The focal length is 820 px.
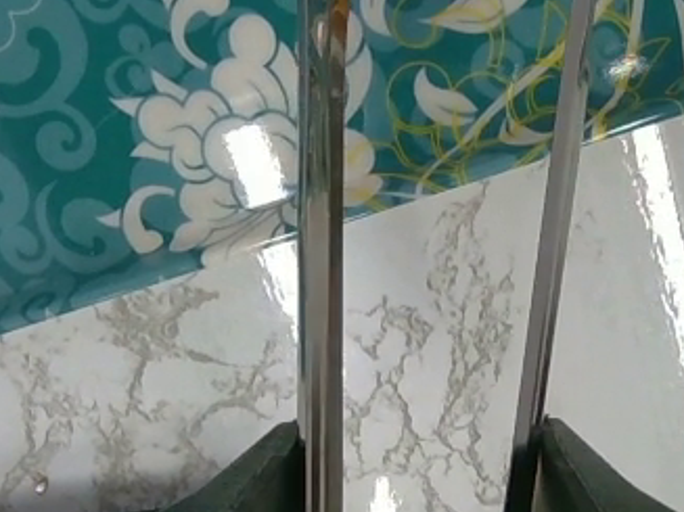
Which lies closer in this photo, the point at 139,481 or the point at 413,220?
the point at 413,220

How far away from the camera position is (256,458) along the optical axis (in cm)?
12.0

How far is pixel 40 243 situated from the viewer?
0.231m

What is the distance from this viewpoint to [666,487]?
23.1 cm

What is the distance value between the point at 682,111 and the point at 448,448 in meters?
0.113

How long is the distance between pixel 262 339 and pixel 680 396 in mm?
120

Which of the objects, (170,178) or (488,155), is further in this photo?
(170,178)

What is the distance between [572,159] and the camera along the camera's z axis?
0.206 meters

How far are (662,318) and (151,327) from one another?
0.469ft

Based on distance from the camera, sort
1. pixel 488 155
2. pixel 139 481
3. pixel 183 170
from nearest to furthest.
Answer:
1. pixel 488 155
2. pixel 183 170
3. pixel 139 481

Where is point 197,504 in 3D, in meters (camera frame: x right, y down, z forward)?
(-0.018, 0.031, 0.103)

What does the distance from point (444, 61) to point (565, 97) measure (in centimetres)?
3.1

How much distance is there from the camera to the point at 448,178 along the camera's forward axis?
20.0 centimetres

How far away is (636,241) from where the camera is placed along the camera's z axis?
21.5cm

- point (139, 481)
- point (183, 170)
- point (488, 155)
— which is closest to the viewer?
point (488, 155)

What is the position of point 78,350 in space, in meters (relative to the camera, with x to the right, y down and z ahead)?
(-0.075, 0.027, 0.241)

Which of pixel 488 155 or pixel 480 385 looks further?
pixel 480 385

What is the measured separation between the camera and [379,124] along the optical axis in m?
0.212

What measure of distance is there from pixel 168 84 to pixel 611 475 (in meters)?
0.152

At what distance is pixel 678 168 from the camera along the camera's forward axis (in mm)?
209

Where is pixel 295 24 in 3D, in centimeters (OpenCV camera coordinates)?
(-1.1, -5.6, 20.8)

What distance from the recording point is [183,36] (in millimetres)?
212
